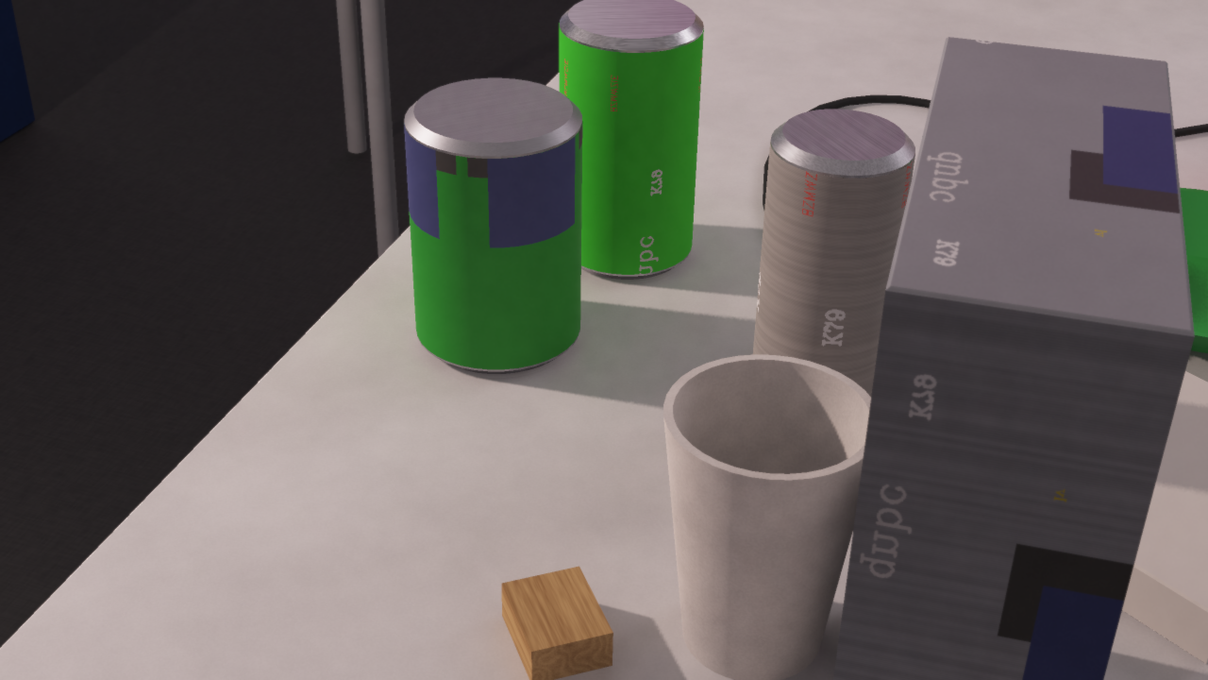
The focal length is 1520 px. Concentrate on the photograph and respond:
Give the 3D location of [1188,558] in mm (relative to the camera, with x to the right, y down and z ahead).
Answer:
(204, 76, 532)

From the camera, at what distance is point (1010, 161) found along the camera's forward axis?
0.36m

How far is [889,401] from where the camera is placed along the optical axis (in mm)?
323

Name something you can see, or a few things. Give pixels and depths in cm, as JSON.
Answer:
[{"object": "can", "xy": [634, 130], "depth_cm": 68.7}, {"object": "cup", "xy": [762, 523], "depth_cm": 46.1}]

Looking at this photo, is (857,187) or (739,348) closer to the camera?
(857,187)

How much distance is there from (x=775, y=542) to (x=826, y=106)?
48.6cm

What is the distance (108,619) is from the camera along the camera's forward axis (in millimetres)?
528

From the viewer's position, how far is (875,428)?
32.8 centimetres

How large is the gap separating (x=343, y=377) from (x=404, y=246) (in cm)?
11.8

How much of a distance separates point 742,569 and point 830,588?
0.04 meters

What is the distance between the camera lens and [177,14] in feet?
9.01

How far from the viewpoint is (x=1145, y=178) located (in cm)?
35.4

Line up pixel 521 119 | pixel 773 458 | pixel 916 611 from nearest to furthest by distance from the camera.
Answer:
1. pixel 916 611
2. pixel 773 458
3. pixel 521 119

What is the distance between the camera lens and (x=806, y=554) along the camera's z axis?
472 millimetres

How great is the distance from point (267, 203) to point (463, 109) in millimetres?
1556

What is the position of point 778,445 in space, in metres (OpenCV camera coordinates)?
(0.059, 0.036, 0.518)

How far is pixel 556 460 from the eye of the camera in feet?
2.00

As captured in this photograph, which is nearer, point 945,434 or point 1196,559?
point 945,434
